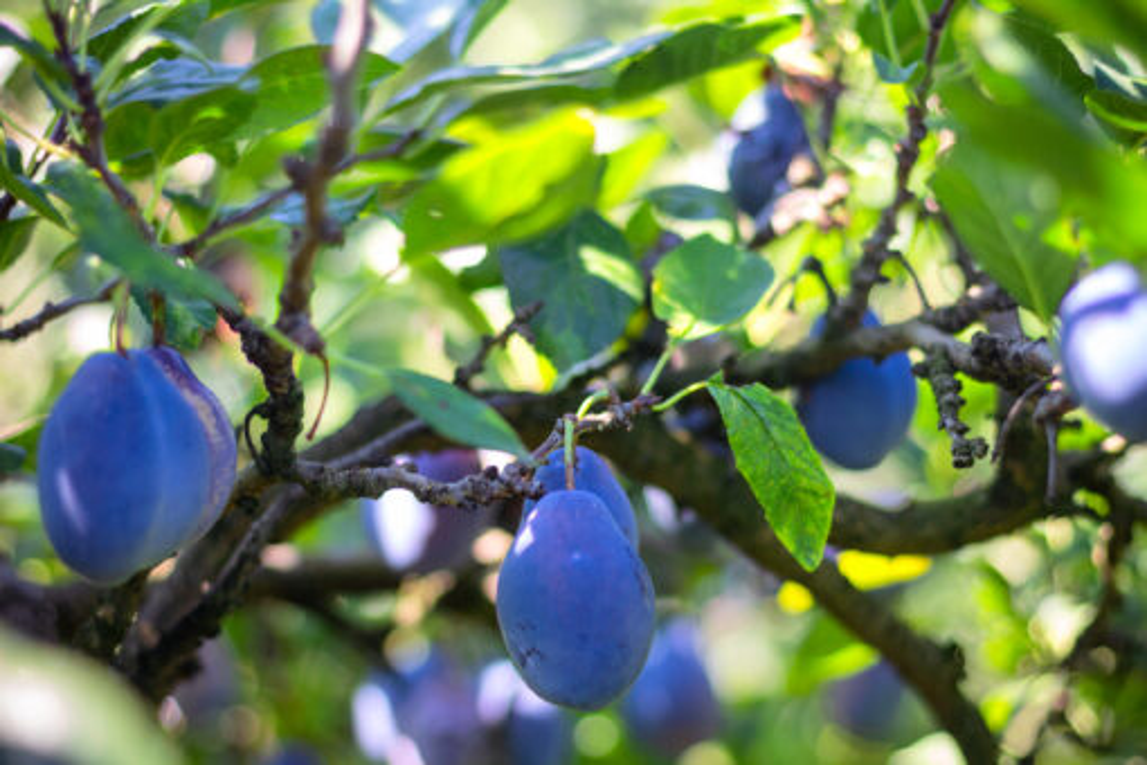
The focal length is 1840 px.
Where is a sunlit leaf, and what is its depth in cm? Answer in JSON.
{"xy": [779, 466], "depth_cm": 41.5}
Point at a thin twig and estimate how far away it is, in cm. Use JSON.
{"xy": [495, 343], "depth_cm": 47.6}
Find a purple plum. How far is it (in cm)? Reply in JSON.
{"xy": [574, 601], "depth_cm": 38.5}
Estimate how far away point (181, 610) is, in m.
0.508
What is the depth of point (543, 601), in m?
0.387
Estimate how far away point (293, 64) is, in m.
0.419
